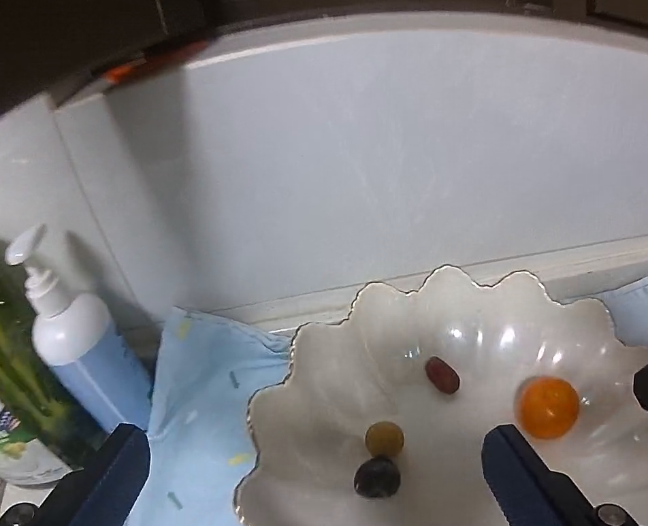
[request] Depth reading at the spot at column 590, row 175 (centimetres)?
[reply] Approximately 28.8 centimetres.
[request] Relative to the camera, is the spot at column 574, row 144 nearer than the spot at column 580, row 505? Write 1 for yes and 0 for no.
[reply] 0
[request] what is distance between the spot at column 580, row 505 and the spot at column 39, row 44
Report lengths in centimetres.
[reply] Approximately 19.4 centimetres.
